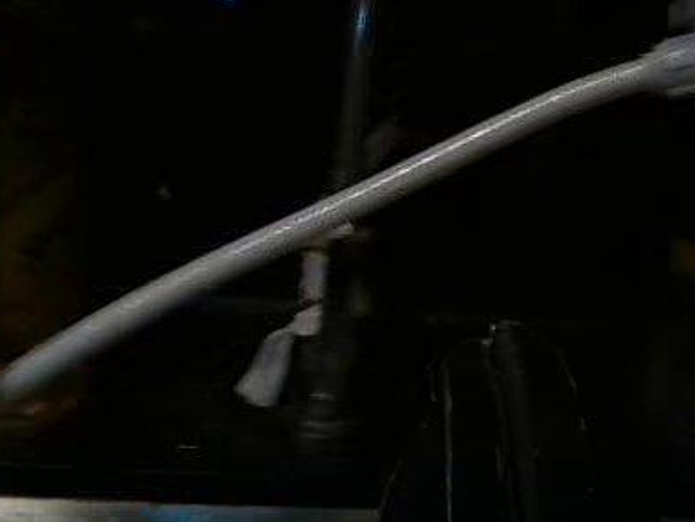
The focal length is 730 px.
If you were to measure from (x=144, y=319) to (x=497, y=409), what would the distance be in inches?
7.04

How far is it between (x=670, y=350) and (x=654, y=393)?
0.03 metres

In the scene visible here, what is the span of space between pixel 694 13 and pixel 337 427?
258mm

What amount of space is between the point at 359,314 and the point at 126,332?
0.12 meters

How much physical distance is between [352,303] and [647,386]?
0.627 ft

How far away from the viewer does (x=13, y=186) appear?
1.077 ft

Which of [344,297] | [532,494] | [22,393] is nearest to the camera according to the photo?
[532,494]

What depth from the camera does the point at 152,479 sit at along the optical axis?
14.00 inches

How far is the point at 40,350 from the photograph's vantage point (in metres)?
0.23

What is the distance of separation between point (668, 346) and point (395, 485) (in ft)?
1.17

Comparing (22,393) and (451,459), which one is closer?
(451,459)

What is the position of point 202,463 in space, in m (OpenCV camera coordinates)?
(-0.069, 0.098, 0.365)

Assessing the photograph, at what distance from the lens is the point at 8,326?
1.140 feet

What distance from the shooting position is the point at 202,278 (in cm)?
24.3

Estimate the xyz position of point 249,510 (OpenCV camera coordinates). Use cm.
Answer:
(-4.5, 11.5, 34.6)

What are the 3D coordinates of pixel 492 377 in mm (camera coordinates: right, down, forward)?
(17, 14, 85)

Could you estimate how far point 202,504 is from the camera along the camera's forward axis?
1.136ft

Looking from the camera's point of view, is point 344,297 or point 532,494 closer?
point 532,494

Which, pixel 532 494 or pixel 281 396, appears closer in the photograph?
pixel 532 494

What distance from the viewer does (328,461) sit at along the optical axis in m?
0.37

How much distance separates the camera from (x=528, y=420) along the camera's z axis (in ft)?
0.25

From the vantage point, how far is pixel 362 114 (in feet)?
1.10

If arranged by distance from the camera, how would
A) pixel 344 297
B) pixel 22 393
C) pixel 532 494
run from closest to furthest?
pixel 532 494 → pixel 22 393 → pixel 344 297
